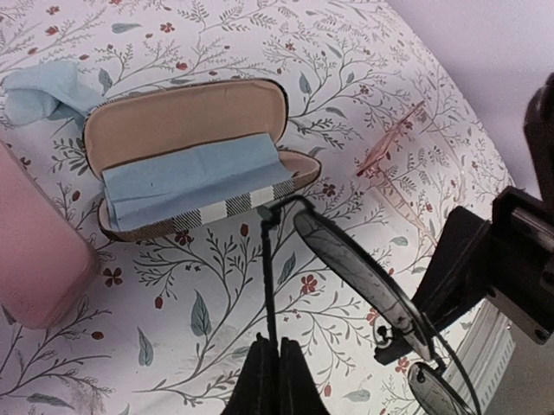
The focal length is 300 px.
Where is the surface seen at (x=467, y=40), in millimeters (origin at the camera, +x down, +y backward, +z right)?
(-328, -443, 389)

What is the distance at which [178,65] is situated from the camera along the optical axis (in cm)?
24.9

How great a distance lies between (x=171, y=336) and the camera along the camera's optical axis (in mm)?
177

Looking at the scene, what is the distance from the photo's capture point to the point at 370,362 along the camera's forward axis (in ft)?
0.73

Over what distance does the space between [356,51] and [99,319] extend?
42.5cm

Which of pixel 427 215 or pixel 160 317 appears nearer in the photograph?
pixel 160 317

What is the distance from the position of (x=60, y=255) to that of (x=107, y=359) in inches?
2.97

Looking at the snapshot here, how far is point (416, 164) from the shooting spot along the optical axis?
333 mm

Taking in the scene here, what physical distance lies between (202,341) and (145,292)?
2.03 inches

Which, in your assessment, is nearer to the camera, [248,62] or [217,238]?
[217,238]

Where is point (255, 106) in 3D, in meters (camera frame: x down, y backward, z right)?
(-0.077, -0.228, -0.015)

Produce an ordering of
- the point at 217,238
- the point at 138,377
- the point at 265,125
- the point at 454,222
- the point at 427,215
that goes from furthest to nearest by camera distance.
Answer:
the point at 427,215 → the point at 265,125 → the point at 217,238 → the point at 138,377 → the point at 454,222

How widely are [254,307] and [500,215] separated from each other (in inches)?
6.68

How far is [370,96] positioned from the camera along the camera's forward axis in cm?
34.1

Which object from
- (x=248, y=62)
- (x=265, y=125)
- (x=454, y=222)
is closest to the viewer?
(x=454, y=222)

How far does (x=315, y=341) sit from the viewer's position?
213mm

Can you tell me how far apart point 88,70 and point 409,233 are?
0.35 meters

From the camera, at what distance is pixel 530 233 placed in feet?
0.33

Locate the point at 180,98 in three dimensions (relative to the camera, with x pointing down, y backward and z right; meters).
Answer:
(-0.074, -0.194, -0.067)

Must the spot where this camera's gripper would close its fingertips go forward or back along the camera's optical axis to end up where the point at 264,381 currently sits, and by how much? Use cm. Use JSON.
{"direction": "back", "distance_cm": 2.6}

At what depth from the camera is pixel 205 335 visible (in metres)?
0.19

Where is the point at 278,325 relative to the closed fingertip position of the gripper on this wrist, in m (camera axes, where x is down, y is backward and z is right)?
(0.040, -0.114, 0.003)

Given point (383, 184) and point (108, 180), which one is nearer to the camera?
point (108, 180)

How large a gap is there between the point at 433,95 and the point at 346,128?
24.1 centimetres

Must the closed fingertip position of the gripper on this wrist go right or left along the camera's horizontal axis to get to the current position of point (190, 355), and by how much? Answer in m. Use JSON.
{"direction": "left", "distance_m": 0.057}

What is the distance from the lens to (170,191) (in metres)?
0.20

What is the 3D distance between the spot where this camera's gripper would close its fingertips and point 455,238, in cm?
9.2
